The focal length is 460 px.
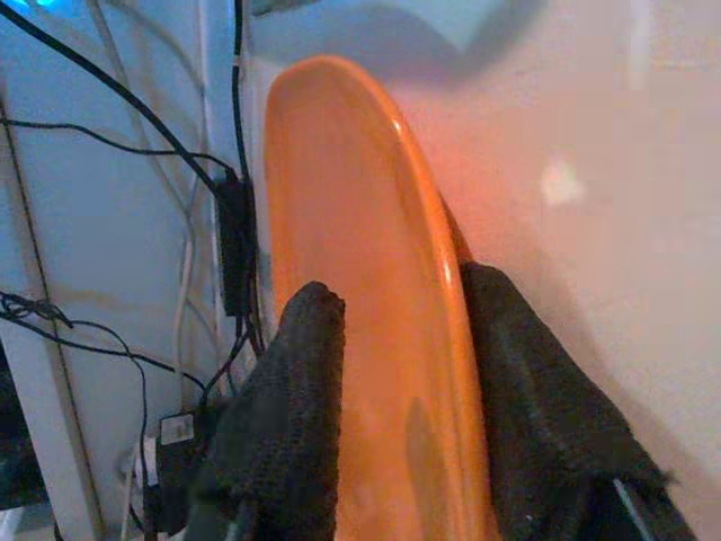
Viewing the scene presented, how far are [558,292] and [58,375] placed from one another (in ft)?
1.779

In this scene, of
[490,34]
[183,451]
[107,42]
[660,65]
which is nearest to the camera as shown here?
[660,65]

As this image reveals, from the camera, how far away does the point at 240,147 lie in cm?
41.2

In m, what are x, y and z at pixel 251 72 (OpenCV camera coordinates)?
(-0.093, -0.161, 0.372)

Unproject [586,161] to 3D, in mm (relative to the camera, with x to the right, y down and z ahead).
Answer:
(39, -19, 81)

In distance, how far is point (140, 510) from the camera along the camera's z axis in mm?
540

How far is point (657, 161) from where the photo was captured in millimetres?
71

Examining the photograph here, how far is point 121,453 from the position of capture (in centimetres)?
56.6

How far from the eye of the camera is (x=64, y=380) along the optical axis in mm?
487

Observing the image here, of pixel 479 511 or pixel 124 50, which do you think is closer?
pixel 479 511

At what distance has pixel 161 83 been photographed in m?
0.405

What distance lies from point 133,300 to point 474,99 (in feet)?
1.515

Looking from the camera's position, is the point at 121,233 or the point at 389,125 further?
the point at 121,233

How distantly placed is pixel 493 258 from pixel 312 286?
0.041m

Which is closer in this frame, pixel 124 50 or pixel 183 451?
pixel 124 50

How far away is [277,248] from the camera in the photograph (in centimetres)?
26.9

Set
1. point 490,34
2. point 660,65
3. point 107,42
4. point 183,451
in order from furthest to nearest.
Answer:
point 183,451
point 107,42
point 490,34
point 660,65

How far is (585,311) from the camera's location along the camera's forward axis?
0.084 m

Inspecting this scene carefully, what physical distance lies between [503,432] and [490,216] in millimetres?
49

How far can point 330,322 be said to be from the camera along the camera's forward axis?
82 mm

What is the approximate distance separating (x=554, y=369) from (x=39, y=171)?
45.8cm

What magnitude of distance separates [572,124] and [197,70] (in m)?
0.411

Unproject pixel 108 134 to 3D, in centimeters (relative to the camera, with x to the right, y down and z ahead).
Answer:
(-22.3, -11.7, 39.4)
